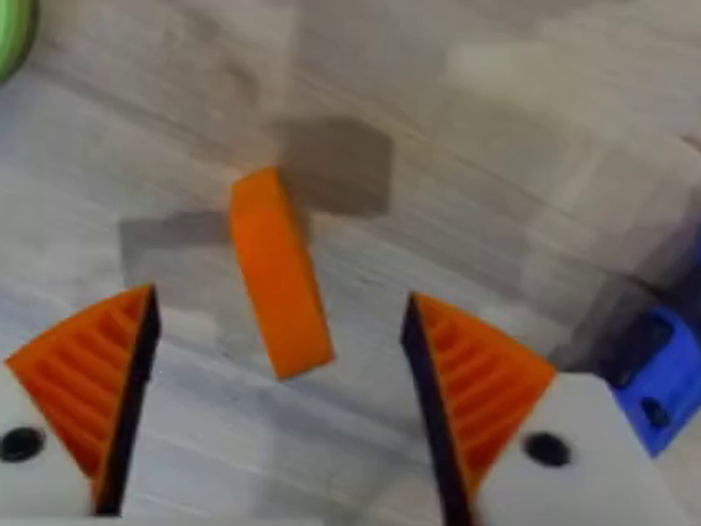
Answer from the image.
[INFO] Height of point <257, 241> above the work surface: 6 centimetres
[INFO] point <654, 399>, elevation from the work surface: 4 centimetres
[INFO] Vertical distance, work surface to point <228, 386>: 0 centimetres
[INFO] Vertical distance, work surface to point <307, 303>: 8 centimetres
